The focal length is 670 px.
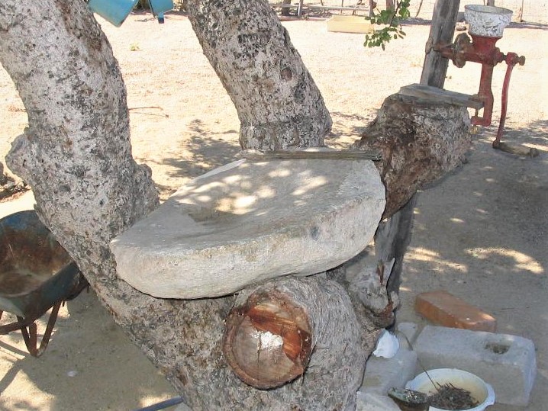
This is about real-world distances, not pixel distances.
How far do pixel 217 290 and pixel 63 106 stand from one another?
28.5 inches

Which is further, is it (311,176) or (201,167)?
(201,167)

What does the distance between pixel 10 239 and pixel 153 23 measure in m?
10.5

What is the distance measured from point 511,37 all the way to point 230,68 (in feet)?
41.4

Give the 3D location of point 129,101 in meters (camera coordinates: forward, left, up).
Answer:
(10.24, 2.21, 1.60)

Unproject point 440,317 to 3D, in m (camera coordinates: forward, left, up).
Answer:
(5.02, -1.24, -0.84)

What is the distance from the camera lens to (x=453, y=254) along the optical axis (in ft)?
20.1

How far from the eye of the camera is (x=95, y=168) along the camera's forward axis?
2119 mm

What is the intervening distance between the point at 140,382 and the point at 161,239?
2.97 meters

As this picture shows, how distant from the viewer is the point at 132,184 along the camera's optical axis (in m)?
2.23

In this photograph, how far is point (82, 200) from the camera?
2121 millimetres

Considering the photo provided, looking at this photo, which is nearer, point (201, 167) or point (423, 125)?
point (423, 125)

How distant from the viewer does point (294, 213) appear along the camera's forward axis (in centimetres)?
204

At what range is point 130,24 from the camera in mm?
14586

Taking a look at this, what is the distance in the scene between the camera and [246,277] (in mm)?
1844

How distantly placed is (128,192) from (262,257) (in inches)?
24.9

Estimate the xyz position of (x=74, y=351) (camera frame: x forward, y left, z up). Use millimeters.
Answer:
(5031, 1498, -1094)

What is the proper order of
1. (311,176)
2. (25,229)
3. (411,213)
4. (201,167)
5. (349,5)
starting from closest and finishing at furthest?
(311,176)
(411,213)
(25,229)
(201,167)
(349,5)

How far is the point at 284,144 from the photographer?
2.67m

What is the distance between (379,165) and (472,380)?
6.51 ft

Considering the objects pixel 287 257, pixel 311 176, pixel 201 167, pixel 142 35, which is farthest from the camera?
pixel 142 35

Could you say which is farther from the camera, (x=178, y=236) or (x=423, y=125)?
(x=423, y=125)

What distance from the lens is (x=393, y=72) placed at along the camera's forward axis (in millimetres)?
11594
